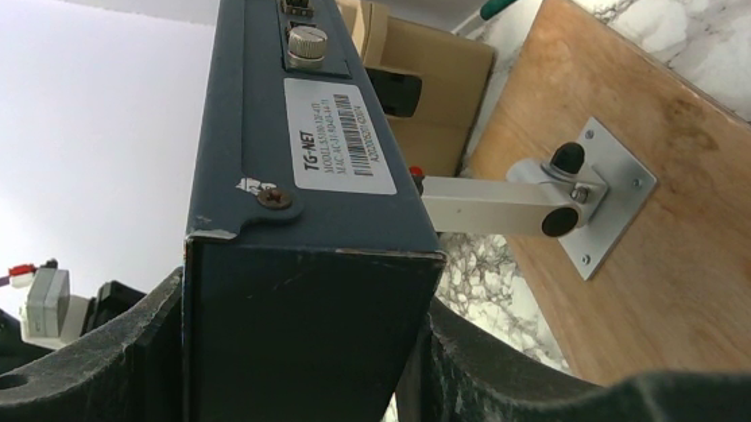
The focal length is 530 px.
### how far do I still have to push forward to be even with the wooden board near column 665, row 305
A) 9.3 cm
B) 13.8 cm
A) 9.3 cm

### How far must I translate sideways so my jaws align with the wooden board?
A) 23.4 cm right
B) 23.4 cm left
A) 23.4 cm right

